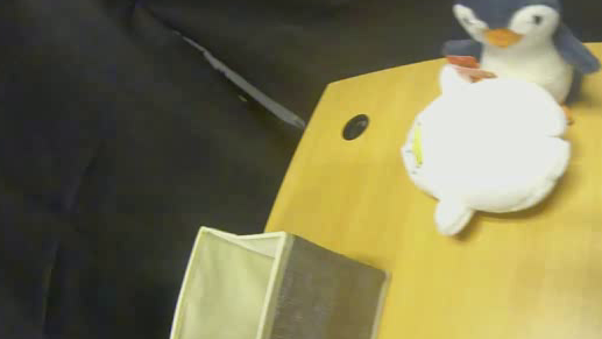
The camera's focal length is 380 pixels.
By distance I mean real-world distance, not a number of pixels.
range the spot at pixel x=508, y=63 to the spot at pixel x=382, y=267 - 30.7 centimetres
the spot at pixel x=582, y=2 z distance from camera - 34.6 centimetres
the spot at pixel x=540, y=163 camera depth - 28.8 centimetres
distance the spot at pixel x=540, y=163 to the spot at pixel x=307, y=33 - 54.5 centimetres
the spot at pixel x=307, y=33 camera range - 70.0 centimetres
spatial distance the spot at pixel x=214, y=185 to the spot at pixel x=582, y=2 - 88.4 centimetres
the spot at pixel x=382, y=267 depth (from camera) - 44.6 centimetres
the spot at pixel x=508, y=63 distance from lens - 33.3 centimetres
